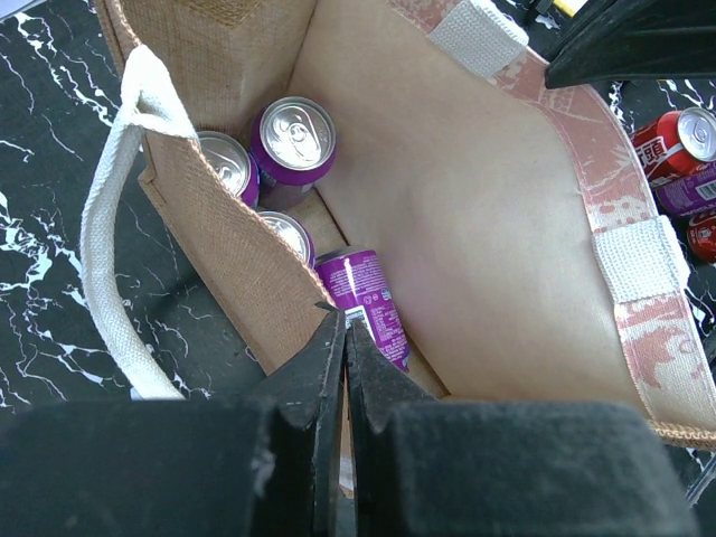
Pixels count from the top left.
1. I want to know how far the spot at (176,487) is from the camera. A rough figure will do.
3 cm
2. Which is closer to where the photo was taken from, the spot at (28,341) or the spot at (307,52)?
the spot at (307,52)
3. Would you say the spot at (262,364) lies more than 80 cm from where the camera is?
no
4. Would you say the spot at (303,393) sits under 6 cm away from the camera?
no
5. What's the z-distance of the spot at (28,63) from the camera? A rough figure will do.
39 cm
